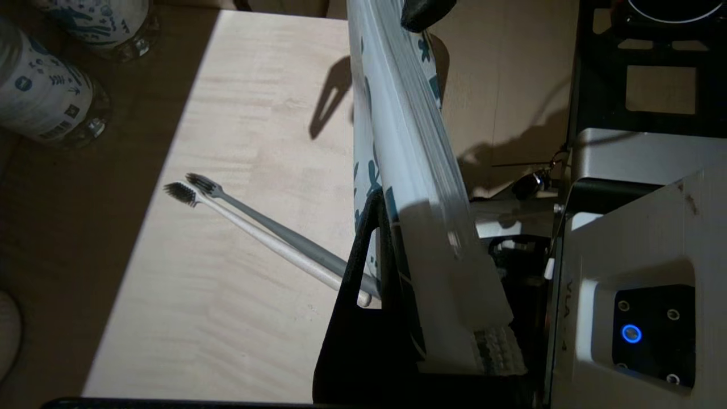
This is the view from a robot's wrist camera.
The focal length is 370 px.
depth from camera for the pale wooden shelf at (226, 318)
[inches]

Approx. 10.4 inches

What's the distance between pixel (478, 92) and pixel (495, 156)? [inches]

Approx. 8.0 inches

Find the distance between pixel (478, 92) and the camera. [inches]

Approx. 42.4 inches

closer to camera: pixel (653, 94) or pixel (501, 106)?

Pixel (653, 94)

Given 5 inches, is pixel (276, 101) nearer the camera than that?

No

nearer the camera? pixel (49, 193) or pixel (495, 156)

Pixel (49, 193)

